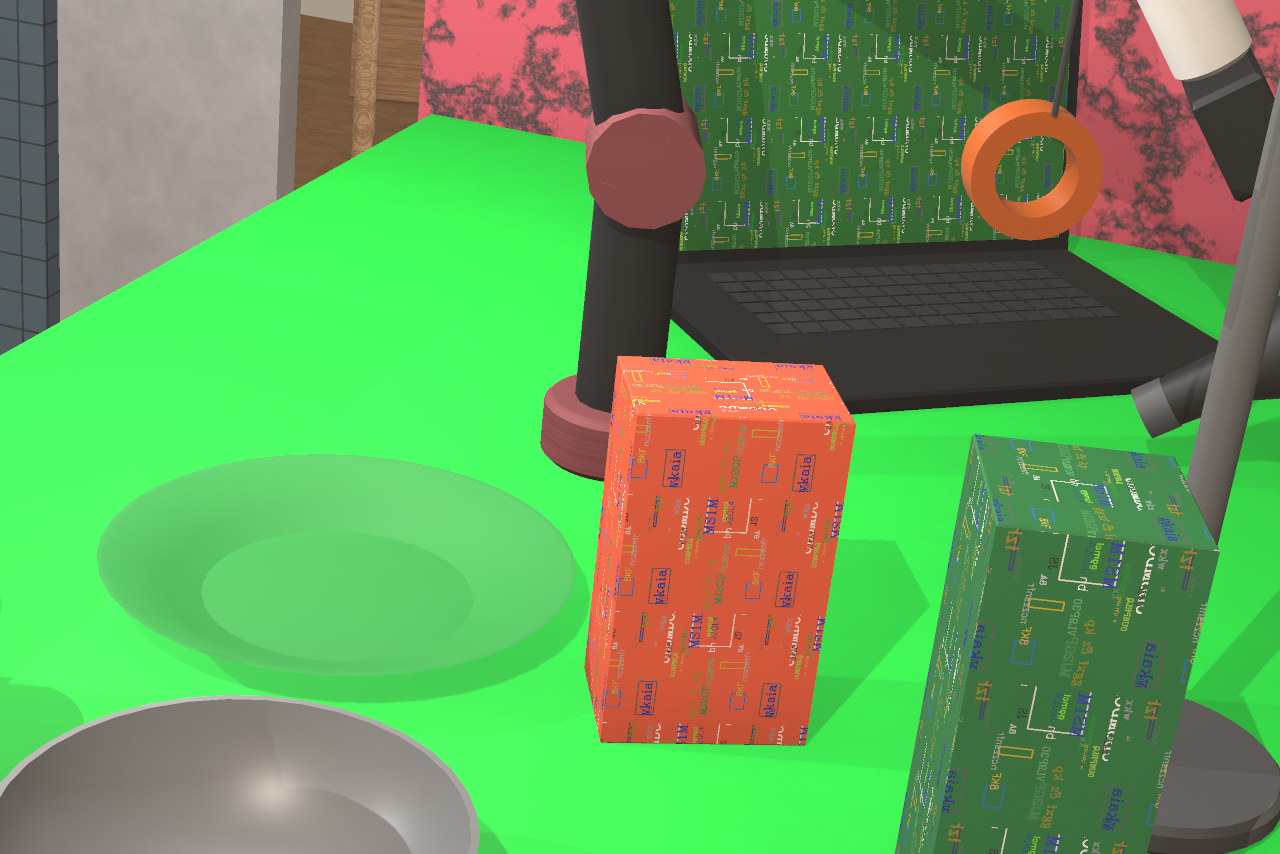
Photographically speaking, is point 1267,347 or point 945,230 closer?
point 1267,347

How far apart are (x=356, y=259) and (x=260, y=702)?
2.129ft

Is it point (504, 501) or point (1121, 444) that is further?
point (1121, 444)

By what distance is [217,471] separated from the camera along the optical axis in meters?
1.017

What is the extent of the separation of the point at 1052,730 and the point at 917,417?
0.550 meters

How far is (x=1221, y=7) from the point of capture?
41.06 inches

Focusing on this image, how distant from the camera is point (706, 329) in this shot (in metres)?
1.303

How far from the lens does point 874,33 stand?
143.9 cm

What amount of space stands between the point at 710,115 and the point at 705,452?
62.4cm

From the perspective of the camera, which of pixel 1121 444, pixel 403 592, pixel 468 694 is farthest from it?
pixel 1121 444

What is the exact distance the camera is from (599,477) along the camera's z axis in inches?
43.41

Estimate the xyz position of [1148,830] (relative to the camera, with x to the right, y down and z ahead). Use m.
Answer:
(0.176, 0.140, 0.713)

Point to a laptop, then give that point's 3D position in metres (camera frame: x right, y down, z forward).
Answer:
[886, 211], at (0.176, -0.154, 1.471)

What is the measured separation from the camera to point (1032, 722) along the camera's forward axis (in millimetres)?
698

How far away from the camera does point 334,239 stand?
56.02 inches

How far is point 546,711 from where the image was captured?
34.97 inches

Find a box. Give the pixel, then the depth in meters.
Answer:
(715, 550), 0.839 meters

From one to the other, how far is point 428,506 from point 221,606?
5.22 inches

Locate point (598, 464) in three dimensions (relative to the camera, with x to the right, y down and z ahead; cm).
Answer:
(-2.2, 2.0, 110.0)
